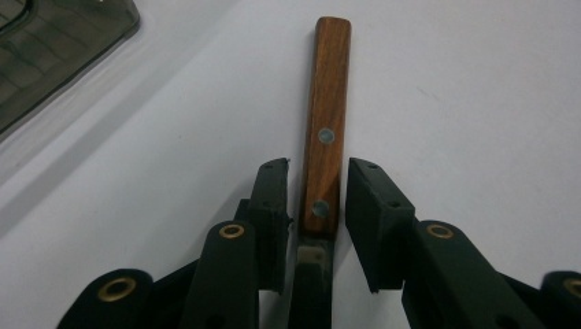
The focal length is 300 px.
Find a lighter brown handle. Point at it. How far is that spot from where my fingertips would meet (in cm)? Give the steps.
Where the fingertips would meet: pixel (316, 184), depth: about 11.4 cm
Lighter brown handle: pixel (328, 99), depth: about 10.3 cm
Forward = object depth - fingertip depth = 10.3 - 11.4 = -1.1 cm
Right of the fingertips: about 0.3 cm
Down from the fingertips: about -3.0 cm
Total distance = sqrt(forward^2 + right^2 + down^2) = sqrt((-1.1)^2 + 0.3^2 + (-3.0)^2) = 3.2 cm
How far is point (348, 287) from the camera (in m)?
0.10
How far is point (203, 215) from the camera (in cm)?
11.0
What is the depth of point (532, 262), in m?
0.11
